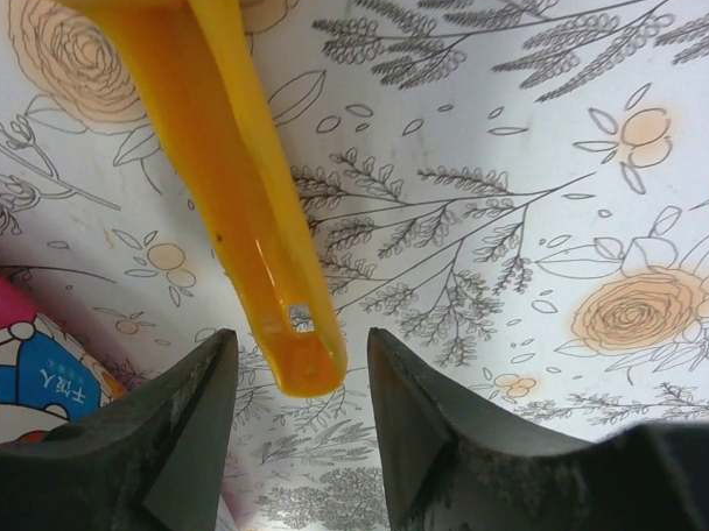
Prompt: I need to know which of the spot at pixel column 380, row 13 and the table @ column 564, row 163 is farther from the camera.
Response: table @ column 564, row 163

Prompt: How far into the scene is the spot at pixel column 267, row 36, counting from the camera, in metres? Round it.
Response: 0.11

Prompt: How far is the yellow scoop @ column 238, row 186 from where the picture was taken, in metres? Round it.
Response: 0.13

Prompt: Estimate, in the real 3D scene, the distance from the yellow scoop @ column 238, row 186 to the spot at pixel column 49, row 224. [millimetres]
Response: 69

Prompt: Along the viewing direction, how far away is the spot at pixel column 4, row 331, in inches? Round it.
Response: 5

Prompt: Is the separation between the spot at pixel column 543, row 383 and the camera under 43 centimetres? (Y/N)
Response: Y

